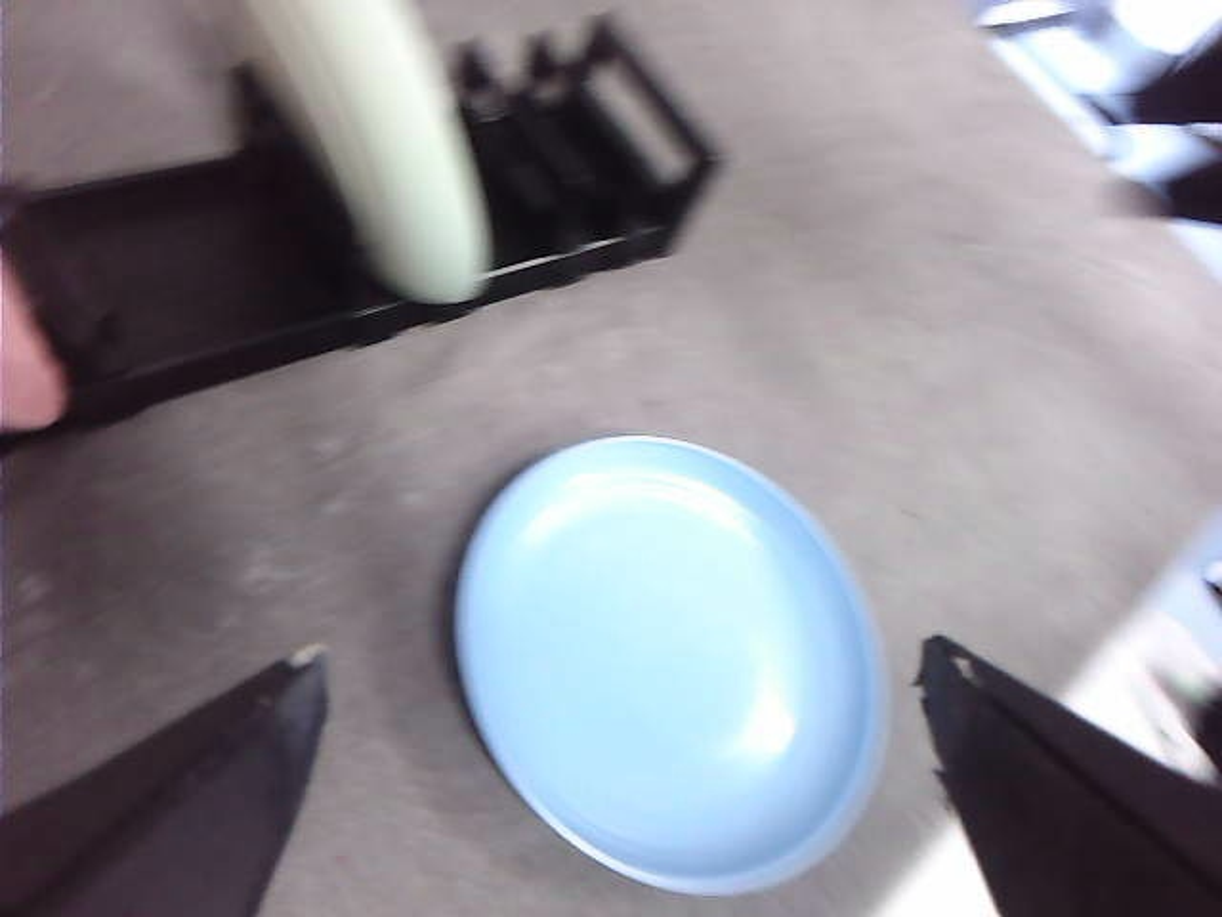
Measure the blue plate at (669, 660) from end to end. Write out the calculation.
Real size: about 20.3 cm
Edge pixels: (546, 458), (795, 874)
Size in the image = sqrt((795 - 546)^2 + (874 - 458)^2) = 485 px
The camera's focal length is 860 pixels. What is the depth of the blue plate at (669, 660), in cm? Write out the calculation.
Depth = focal length * real size / size in the image = 860 * 20.3 / 485 = 36.0 cm
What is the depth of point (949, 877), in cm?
41.0
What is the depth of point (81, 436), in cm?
35.8
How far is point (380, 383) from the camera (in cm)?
42.3
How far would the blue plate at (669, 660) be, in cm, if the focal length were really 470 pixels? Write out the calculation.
Depth = focal length * real size / size in the image = 470 * 20.3 / 485 = 19.7 cm
